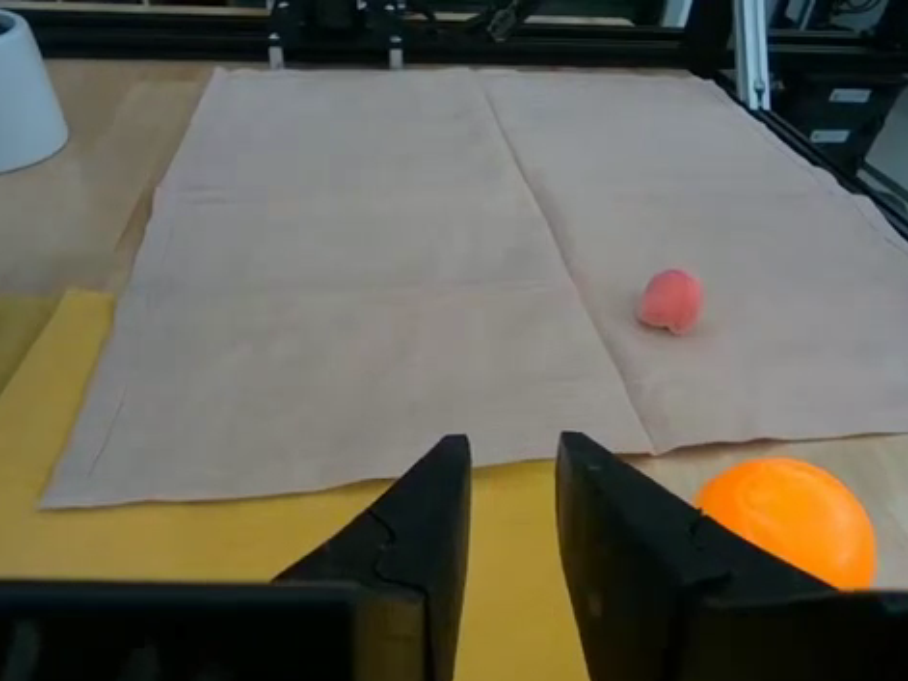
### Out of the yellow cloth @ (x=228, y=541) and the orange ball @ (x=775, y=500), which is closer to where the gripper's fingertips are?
orange ball

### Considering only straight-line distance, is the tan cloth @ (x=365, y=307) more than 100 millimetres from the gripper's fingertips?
yes

